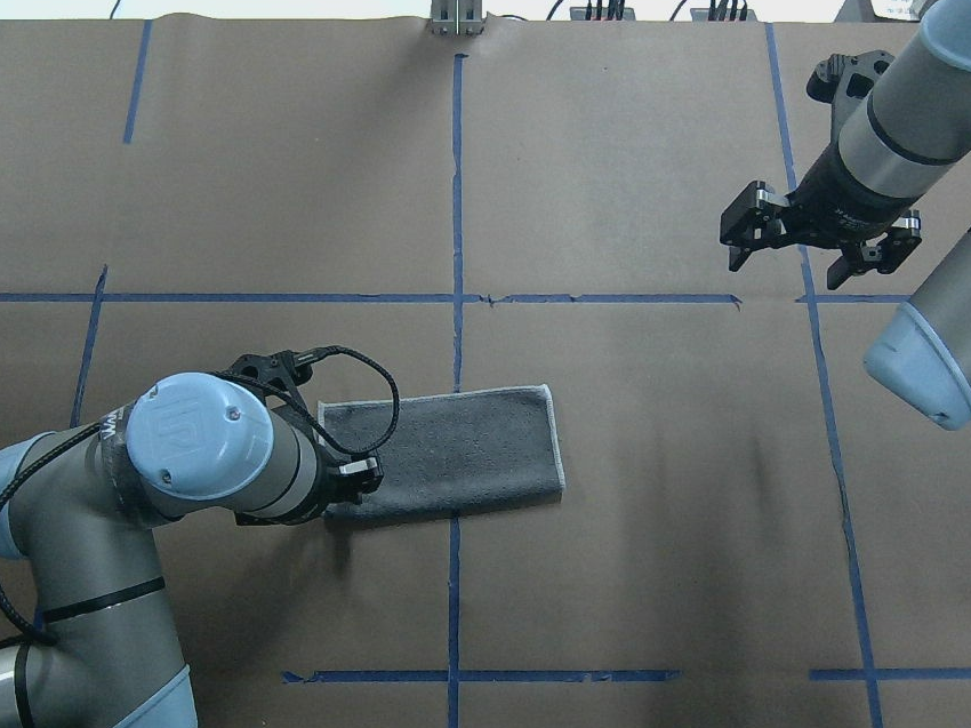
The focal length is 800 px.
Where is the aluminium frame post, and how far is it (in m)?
(456, 8), 0.990 m
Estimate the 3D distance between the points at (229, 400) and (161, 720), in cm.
20.6
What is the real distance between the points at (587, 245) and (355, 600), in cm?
47.1
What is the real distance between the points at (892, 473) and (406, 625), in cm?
52.2
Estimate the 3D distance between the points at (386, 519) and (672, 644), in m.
0.30
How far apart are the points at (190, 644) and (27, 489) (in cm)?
32.2
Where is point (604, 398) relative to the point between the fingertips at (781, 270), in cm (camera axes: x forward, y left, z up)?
12.2, 14.3, -11.8
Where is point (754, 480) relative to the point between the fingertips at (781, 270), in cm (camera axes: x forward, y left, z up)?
9.3, -0.7, -20.3
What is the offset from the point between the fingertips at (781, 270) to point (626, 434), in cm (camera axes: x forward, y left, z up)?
10.6, 12.3, -15.6
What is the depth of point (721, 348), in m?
0.88
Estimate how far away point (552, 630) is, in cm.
76.8
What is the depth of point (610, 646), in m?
0.77
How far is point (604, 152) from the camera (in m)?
0.97
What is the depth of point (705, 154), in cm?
97.3
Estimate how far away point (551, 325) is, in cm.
88.9
